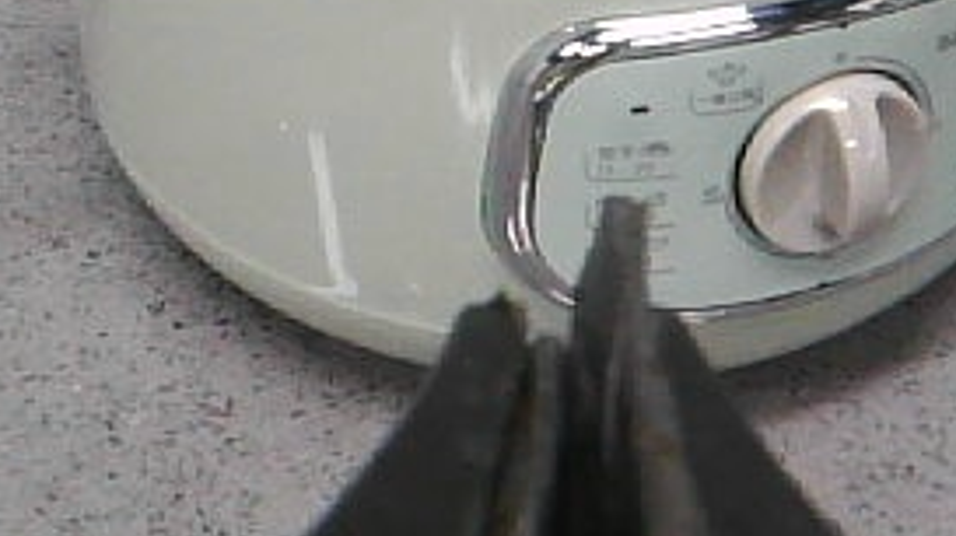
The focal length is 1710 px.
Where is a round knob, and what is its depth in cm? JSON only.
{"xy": [838, 152], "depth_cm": 31.9}
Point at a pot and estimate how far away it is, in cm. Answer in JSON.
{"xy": [379, 82], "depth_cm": 31.8}
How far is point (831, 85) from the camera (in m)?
0.32
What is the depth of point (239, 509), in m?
0.36
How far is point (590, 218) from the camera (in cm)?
32.1
